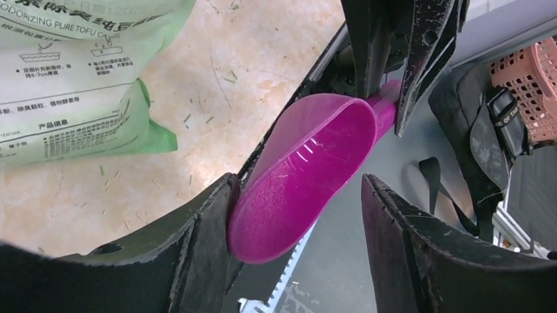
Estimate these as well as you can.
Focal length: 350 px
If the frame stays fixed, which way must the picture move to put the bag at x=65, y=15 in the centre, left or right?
Right
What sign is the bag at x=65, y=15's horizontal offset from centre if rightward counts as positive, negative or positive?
Negative
